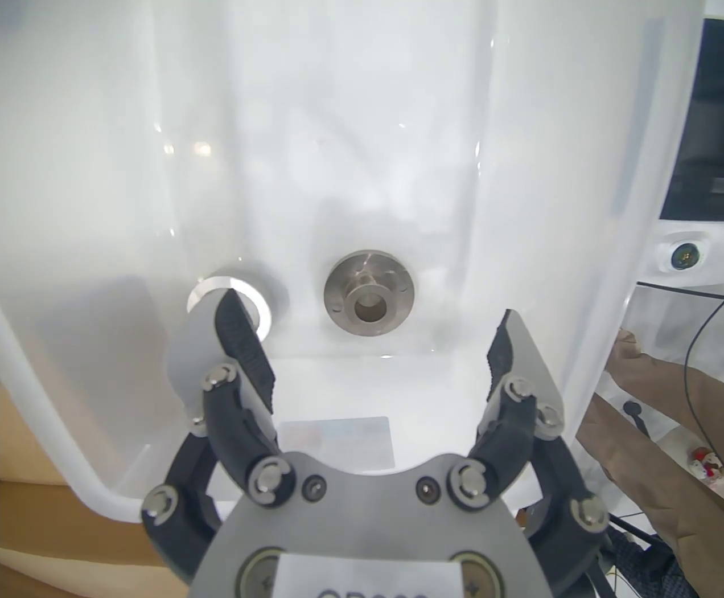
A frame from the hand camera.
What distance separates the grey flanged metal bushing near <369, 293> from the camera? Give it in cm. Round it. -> 16 cm
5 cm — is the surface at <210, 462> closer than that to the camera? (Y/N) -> N
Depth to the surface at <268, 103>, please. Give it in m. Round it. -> 0.14 m
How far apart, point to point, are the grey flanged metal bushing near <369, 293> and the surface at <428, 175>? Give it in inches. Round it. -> 3 in
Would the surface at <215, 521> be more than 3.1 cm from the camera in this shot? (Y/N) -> Y
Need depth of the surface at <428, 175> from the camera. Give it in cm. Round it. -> 15 cm
